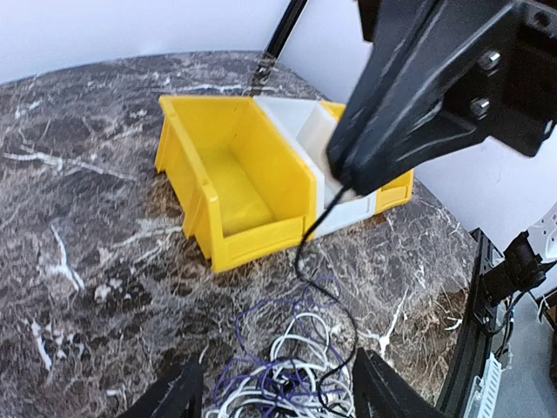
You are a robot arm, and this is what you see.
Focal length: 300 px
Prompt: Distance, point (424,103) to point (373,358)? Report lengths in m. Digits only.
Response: 0.077

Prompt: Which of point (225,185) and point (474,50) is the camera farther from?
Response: point (225,185)

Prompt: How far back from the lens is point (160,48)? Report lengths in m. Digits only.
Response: 0.518

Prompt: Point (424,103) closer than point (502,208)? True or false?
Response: True

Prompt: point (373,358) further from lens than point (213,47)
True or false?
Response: False

